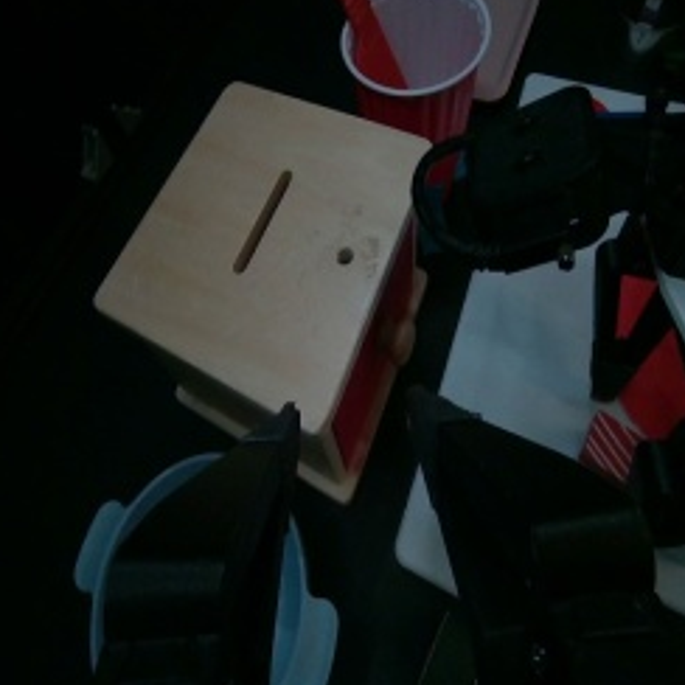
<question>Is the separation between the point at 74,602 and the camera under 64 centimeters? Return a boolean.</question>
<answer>True</answer>
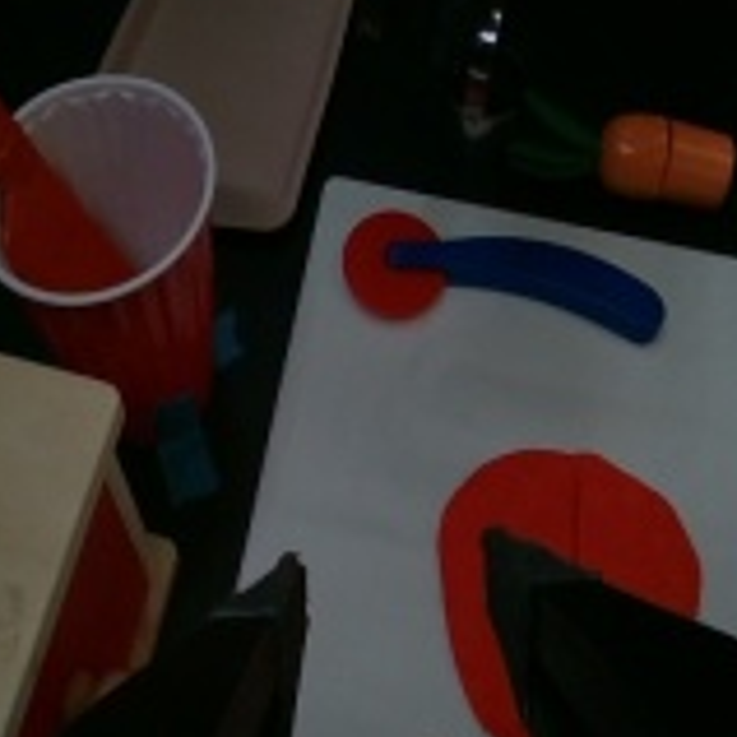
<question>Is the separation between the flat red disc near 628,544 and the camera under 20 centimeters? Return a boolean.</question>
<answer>False</answer>
